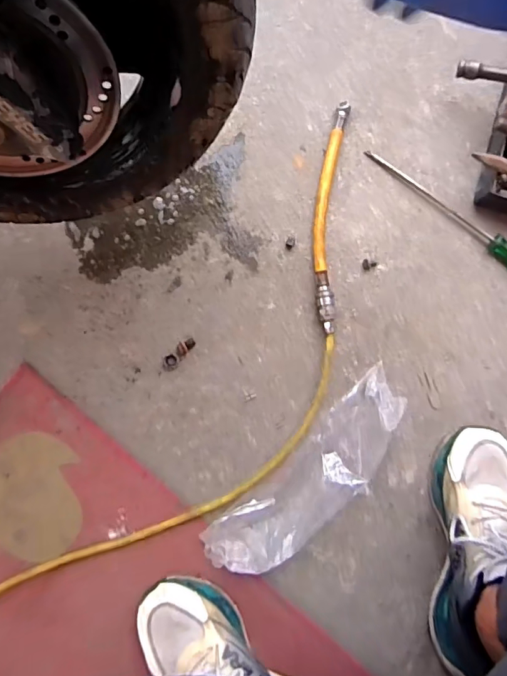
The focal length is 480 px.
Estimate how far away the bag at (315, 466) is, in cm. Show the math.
Edge pixels: (225, 570), (402, 397)
Actual size ~ 29.3 cm
Apparent size = sqrt((402 - 225)**2 + (570 - 397)**2) = 248 px
Distance from the camera = focal length * actual size / apparent size = 480 * 29.3 / 248 = 56.7 cm
